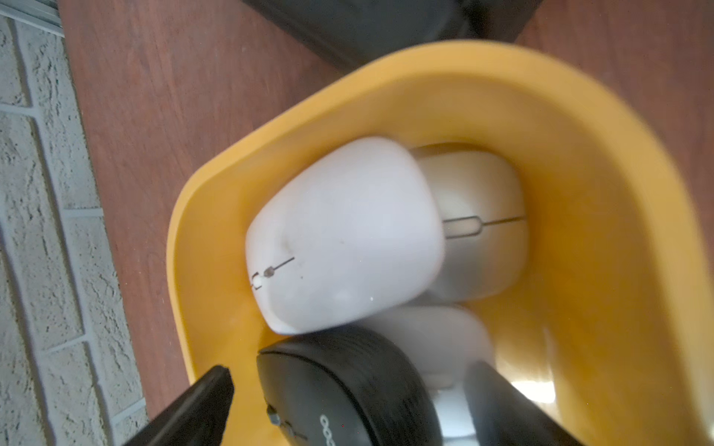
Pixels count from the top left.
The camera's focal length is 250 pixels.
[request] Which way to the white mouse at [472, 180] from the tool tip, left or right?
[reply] right
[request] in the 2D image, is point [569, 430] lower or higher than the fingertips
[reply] lower
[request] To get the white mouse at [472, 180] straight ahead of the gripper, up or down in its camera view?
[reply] up
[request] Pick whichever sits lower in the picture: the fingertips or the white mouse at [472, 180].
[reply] the fingertips
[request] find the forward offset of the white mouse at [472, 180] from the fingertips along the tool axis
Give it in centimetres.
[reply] 3.1
